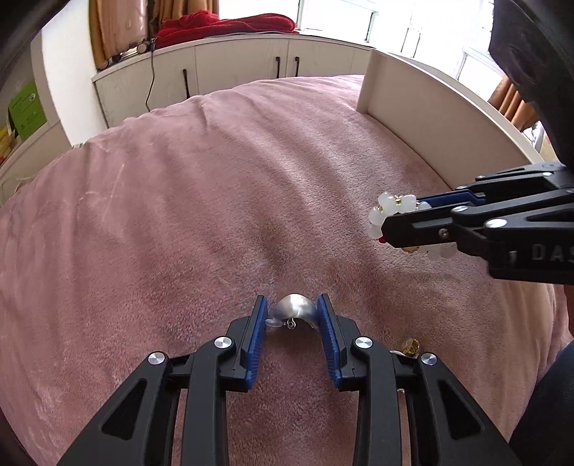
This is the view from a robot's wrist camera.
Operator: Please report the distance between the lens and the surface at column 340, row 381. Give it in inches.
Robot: 2.7
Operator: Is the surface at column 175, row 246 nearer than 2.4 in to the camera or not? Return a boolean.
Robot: False
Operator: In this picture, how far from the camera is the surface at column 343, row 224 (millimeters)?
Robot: 152
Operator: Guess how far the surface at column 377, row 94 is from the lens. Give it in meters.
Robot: 0.213
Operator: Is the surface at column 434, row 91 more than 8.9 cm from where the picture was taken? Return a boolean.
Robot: True
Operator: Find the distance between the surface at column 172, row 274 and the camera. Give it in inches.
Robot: 4.9
